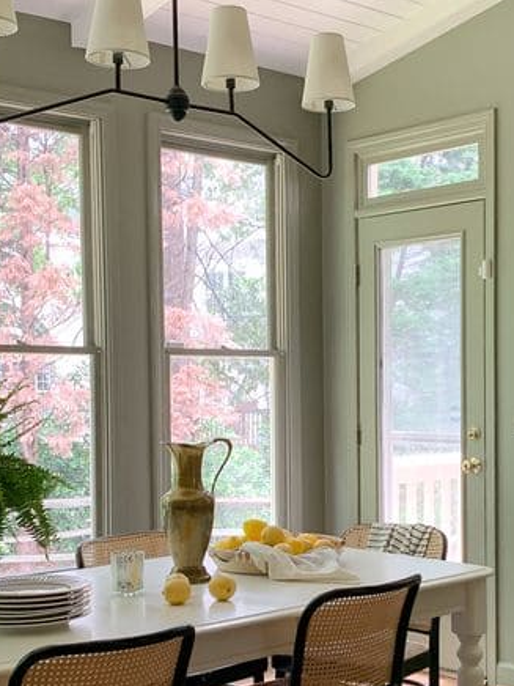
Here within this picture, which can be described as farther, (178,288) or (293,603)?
(178,288)

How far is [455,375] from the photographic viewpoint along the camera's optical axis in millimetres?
5107

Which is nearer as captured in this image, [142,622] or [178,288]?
[142,622]

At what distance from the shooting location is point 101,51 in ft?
9.98

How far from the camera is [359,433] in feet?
18.0

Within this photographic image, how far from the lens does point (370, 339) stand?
17.9ft

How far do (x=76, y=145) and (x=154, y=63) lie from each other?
50 centimetres

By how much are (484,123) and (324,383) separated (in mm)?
1457

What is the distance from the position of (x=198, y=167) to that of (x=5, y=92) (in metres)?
1.00

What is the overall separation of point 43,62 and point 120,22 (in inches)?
72.6

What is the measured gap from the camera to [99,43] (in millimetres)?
3008

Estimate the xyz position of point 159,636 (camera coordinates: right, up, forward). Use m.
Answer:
(-0.20, -0.59, 2.34)

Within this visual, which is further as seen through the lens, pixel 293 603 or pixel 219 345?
pixel 219 345

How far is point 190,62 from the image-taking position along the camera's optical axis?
207 inches

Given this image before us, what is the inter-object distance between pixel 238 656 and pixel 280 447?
2.76m

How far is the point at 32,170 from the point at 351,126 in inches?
64.7

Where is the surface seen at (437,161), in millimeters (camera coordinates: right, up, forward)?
(806, 805, 5233)

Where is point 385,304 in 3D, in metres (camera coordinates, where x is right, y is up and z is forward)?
(0.60, 0.18, 5.43)

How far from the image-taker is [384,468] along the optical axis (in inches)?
212

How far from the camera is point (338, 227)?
562 cm

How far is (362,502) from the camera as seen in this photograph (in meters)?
5.46
